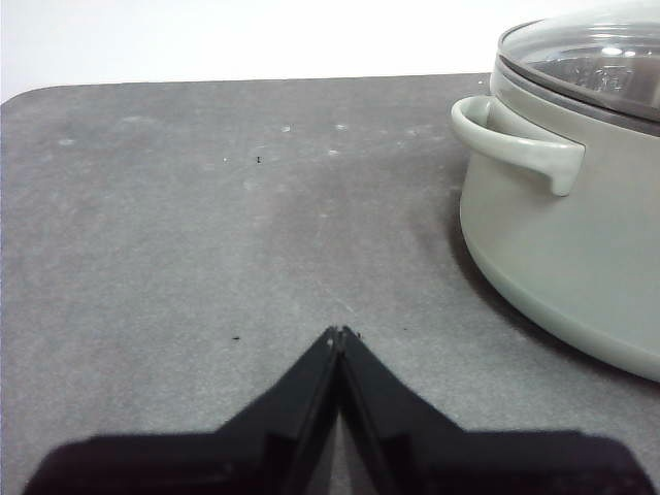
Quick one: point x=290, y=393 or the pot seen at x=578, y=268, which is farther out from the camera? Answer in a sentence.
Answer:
My answer is the pot seen at x=578, y=268.
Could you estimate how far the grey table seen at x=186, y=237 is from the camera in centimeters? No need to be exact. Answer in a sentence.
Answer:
That's 36 cm.
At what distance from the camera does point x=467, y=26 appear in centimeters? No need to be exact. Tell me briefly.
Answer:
About 70 cm.
